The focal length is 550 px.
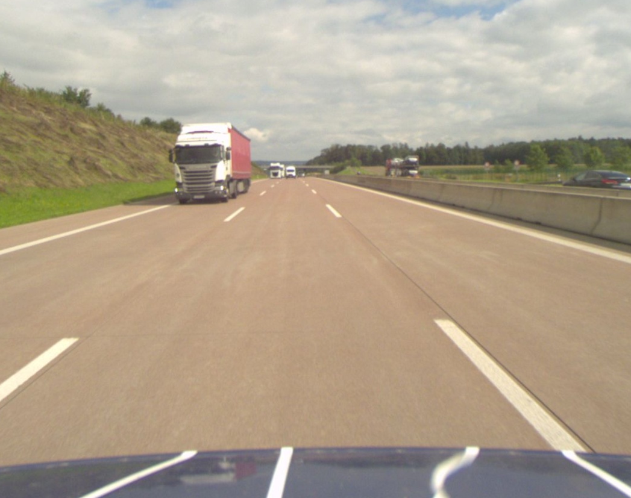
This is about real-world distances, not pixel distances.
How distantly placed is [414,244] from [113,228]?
9602 millimetres

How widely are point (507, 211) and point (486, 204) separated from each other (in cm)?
185

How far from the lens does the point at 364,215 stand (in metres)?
18.6

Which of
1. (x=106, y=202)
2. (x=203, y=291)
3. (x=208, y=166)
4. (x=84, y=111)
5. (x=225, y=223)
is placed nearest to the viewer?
(x=203, y=291)

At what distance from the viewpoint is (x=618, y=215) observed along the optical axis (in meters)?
10.8

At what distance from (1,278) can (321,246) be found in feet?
19.4

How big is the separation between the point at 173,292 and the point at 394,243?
554cm

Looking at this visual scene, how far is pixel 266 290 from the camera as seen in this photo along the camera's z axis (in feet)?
25.3

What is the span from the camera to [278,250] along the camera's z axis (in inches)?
442

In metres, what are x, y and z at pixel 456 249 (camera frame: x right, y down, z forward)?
(2.72, -0.05, 11.02)

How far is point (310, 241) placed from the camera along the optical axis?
12.4 meters

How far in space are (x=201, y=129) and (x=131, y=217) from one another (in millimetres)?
8060

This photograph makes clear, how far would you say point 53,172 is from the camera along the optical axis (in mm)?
33538

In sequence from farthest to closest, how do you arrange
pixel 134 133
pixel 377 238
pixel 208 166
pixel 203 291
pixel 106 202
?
pixel 134 133
pixel 106 202
pixel 208 166
pixel 377 238
pixel 203 291

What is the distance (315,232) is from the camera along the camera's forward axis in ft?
46.1

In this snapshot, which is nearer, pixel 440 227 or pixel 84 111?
pixel 440 227

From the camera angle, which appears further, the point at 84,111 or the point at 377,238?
the point at 84,111

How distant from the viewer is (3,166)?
28.4 metres

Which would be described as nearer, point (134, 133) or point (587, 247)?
point (587, 247)

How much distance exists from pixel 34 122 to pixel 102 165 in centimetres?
679

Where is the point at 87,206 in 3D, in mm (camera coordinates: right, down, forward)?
(-12015, -2289, 28027)

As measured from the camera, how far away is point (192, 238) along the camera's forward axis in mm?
13429

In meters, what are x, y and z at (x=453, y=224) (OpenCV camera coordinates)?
(3.70, -0.73, 15.17)
